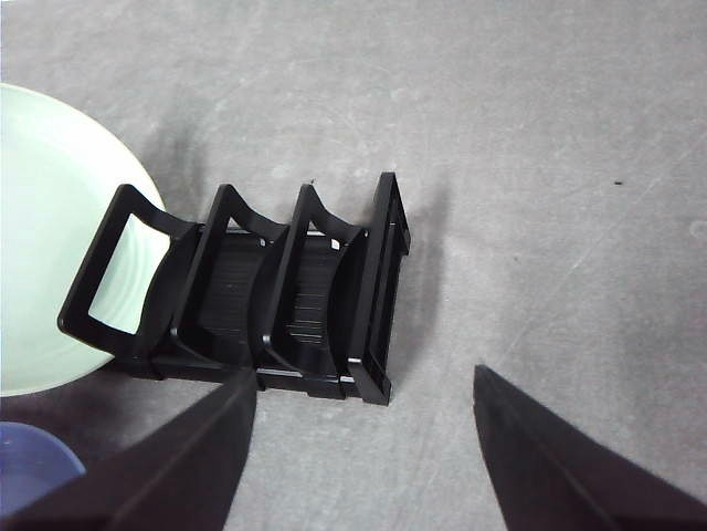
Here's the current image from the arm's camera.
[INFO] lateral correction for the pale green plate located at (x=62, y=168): Left.
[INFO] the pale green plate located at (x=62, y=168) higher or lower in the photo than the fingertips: Higher.
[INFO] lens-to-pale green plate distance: 363 mm.
